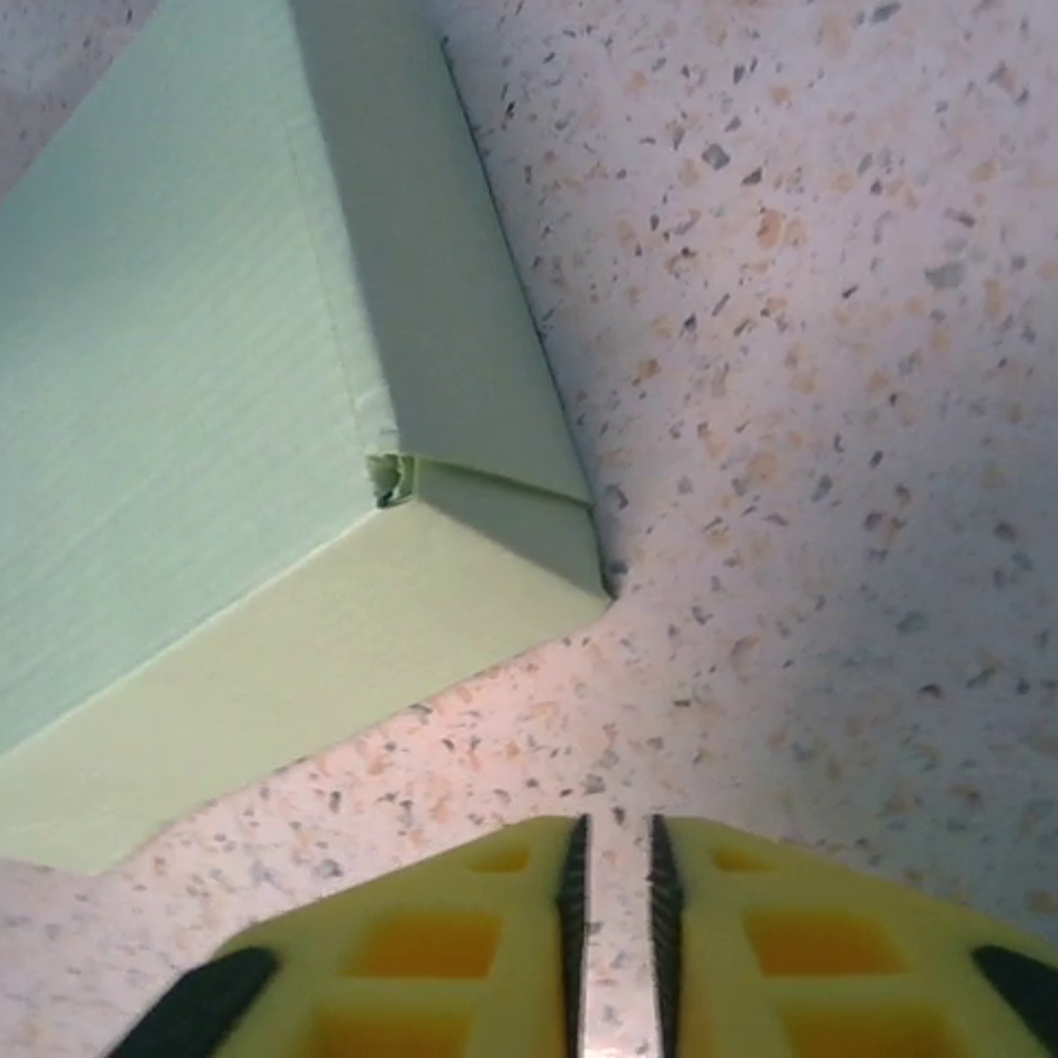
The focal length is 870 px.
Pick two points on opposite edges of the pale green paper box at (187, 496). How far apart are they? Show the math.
Real size: about 11.8 cm
Opposite edges: (65, 129), (277, 765)
Size in the image = sqrt((277 - 65)^2 + (765 - 129)^2) = 670 px
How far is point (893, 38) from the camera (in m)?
0.113
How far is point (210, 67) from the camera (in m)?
0.128
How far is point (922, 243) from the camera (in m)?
0.108
